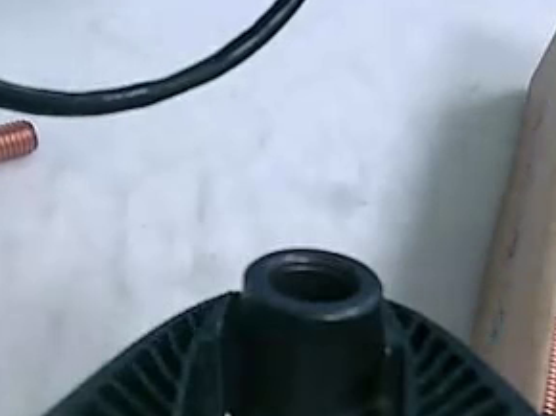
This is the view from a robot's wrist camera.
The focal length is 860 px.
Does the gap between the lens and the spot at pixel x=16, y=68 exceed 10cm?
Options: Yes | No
Yes
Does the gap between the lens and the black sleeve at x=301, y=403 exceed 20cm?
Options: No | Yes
No
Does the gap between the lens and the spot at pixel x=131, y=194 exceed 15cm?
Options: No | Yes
Yes
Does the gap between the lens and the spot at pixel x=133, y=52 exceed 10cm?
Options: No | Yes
Yes
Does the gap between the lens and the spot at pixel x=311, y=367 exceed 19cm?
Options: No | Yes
No
